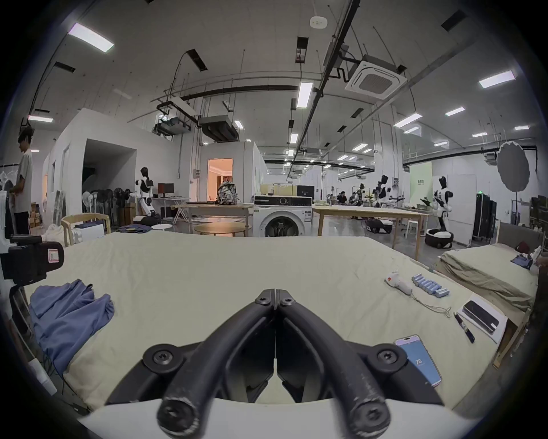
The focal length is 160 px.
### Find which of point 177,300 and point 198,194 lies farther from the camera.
Point 198,194.

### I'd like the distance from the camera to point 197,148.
5.91 metres.

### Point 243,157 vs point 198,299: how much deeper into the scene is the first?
5.93 metres.

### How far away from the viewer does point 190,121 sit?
5.19 metres.

